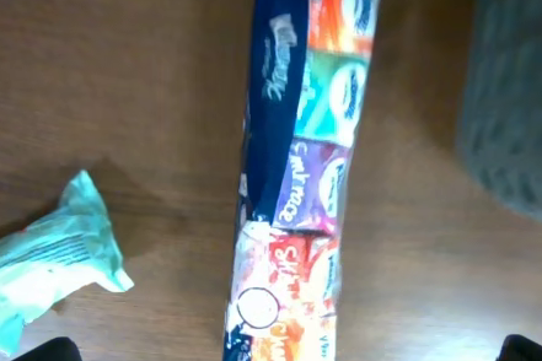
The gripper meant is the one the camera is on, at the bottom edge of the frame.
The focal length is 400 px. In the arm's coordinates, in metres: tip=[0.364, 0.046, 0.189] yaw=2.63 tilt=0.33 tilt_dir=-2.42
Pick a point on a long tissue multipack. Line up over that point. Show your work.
Long tissue multipack: pixel (296, 181)
Where the gripper would land: (274, 238)
Gap right in the image ≈ 0.013 m
Gap up in the image ≈ 0.035 m
Image right, in the arm's axes = (cos(yaw), sin(yaw)) = (cos(2.63), sin(2.63)) = (-0.872, 0.490)
Image up, in the arm's axes = (-sin(yaw), cos(yaw)) = (-0.490, -0.872)
Move = gap right × image right + gap up × image up = 0.013 × (-0.872, 0.490) + 0.035 × (-0.490, -0.872) = (-0.028, -0.024) m
Target = tip + move = (0.364, 0.046) + (-0.028, -0.024) = (0.336, 0.022) m
Length of the move = √((-0.028)² + (-0.024)²) = 0.037 m
Lined up before the move (within 0.02 m)? 0.037 ≥ 0.02, so no
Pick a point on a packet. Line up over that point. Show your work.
Packet: pixel (33, 259)
Where the gripper would land: (274, 238)
Gap right in the image ≈ -0.143 m
Gap up in the image ≈ -0.014 m
Image right, in the arm's axes = (cos(yaw), sin(yaw)) = (cos(2.63), sin(2.63)) = (-0.872, 0.490)
Image up, in the arm's axes = (-sin(yaw), cos(yaw)) = (-0.490, -0.872)
Move = gap right × image right + gap up × image up = -0.143 × (-0.872, 0.490) + (-0.014) × (-0.490, -0.872) = (0.132, -0.058) m
Target = tip + move = (0.364, 0.046) + (0.132, -0.058) = (0.496, -0.012) m
Length of the move = √(0.132² + (-0.058)²) = 0.144 m
Lined up before the move (within 0.02 m)? 0.144 ≥ 0.02, so no
